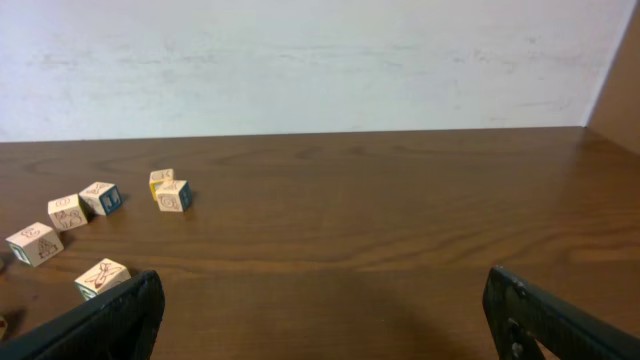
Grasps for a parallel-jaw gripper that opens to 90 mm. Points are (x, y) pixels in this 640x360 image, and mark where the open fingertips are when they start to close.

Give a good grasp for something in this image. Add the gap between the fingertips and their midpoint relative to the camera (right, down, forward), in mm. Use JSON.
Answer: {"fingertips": [[47, 226], [125, 194]], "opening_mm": 87, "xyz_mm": [-283, 38, 399]}

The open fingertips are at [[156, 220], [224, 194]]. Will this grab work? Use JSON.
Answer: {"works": false, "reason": "slips"}

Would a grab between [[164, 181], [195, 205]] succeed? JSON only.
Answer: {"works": true}

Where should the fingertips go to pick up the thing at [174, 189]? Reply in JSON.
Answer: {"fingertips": [[144, 210], [203, 190]]}

